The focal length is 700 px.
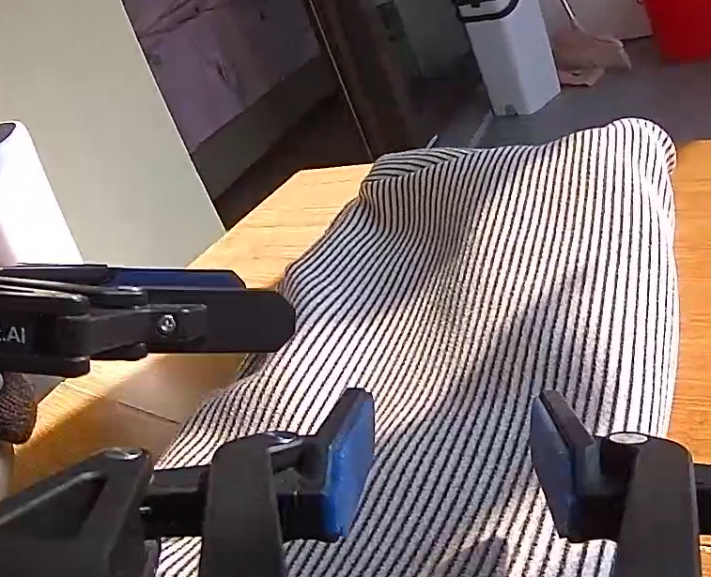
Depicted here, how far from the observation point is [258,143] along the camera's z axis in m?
2.212

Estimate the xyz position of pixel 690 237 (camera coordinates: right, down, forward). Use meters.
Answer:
(0.165, -0.024, 0.321)

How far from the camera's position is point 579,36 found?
1.996m

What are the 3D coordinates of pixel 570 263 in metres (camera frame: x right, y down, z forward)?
(0.085, -0.010, 0.272)

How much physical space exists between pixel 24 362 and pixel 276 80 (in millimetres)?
2235

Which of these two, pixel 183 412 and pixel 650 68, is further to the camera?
pixel 650 68

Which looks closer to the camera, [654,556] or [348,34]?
[654,556]

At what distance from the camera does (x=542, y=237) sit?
0.945 feet

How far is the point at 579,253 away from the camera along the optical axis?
0.898 ft

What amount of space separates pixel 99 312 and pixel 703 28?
6.785 feet

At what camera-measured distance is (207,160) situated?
2.016 m

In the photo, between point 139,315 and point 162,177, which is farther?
point 162,177

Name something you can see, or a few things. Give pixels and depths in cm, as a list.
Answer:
- striped garment (495, 282): 28.2 cm

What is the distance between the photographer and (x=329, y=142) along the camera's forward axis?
86.48 inches

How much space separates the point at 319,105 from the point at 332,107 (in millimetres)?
50

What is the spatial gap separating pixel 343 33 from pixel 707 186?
1390 mm

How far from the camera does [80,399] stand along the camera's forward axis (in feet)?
1.338

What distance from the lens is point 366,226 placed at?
35.5 centimetres
